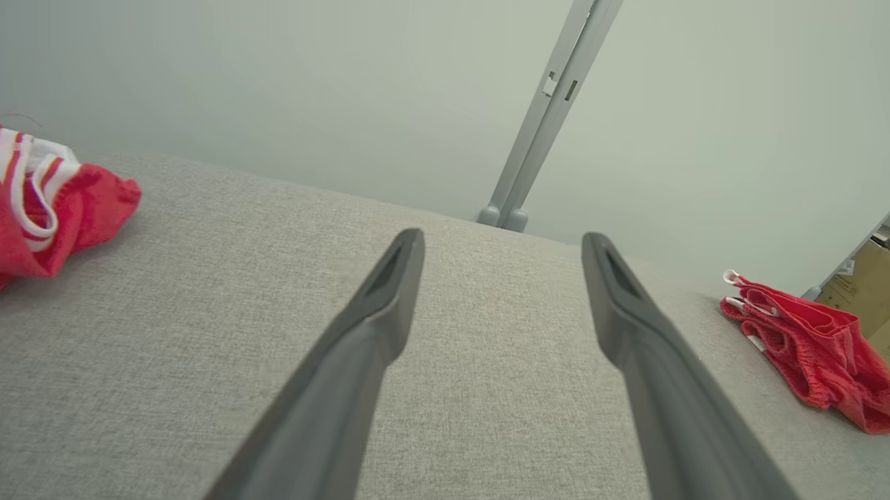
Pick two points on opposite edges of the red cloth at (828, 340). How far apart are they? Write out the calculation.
Physical size ≈ 8.1 cm
Endpoints: (785, 379), (855, 317)
Size in pixels = √((855 − 785)² + (379 − 317)²) = 94 px
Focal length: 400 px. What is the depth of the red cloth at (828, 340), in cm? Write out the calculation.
Depth = focal length × physical size / size in pixels = 400 × 8.1 / 94 = 34.5 cm
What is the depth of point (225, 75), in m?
0.449
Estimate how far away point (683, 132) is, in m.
0.710
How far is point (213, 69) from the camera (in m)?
0.442
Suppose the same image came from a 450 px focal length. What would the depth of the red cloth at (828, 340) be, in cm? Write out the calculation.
Depth = focal length × physical size / size in pixels = 450 × 8.1 / 94 = 38.8 cm
